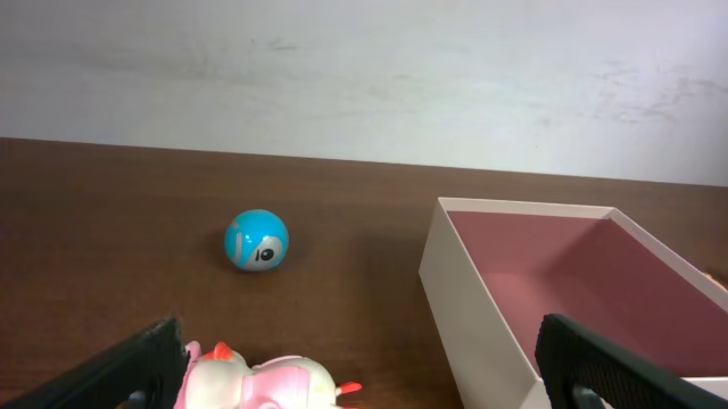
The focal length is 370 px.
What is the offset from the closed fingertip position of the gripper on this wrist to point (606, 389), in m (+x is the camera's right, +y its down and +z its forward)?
(0.047, 0.001, -0.026)

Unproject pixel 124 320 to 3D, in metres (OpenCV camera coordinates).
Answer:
(-0.193, 0.093, 0.294)

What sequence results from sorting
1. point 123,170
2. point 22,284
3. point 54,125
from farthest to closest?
point 54,125 → point 123,170 → point 22,284

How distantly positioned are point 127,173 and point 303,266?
30.2cm

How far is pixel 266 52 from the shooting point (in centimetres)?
52.8

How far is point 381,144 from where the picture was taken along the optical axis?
2.040ft

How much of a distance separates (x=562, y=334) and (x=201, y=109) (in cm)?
58.3

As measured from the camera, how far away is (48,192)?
434 millimetres

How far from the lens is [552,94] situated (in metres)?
0.613

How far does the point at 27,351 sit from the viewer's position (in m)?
0.261

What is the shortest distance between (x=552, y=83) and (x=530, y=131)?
0.083 meters

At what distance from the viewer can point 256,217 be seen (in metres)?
0.344

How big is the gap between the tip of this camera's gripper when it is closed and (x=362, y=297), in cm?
26.2

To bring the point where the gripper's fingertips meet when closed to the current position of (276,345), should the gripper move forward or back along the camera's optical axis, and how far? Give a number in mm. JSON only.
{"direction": "forward", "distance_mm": 197}

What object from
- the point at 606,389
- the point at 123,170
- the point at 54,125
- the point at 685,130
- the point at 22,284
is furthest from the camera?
the point at 685,130

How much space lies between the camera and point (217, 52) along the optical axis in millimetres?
520

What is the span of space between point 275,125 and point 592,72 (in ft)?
1.715

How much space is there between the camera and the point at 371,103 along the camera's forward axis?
584 mm

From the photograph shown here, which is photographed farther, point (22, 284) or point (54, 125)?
point (54, 125)

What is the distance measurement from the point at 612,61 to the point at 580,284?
16.26 inches

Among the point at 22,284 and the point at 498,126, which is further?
the point at 498,126

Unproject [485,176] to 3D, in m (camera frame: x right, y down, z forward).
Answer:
(0.209, -0.051, 0.644)

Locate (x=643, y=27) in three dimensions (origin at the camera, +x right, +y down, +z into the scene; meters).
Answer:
(0.437, -0.280, 0.575)

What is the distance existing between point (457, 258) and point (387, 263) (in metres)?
0.120

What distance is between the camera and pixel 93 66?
0.508 metres

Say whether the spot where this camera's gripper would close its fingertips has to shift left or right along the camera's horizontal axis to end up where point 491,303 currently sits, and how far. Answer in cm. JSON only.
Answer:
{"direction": "right", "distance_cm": 8.4}
